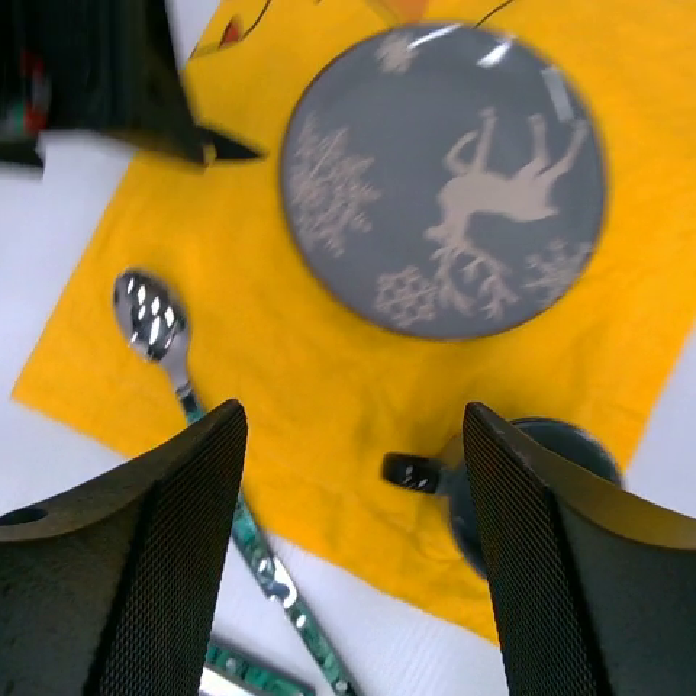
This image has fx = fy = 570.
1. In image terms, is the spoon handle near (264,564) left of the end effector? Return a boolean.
true
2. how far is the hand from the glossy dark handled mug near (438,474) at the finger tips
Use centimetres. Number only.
16.0
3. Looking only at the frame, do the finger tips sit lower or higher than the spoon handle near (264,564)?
higher
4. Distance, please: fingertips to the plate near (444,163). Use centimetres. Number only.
27.7
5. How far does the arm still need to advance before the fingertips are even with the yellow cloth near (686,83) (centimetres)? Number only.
31.4
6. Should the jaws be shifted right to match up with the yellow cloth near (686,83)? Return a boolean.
true
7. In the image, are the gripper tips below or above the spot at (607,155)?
below
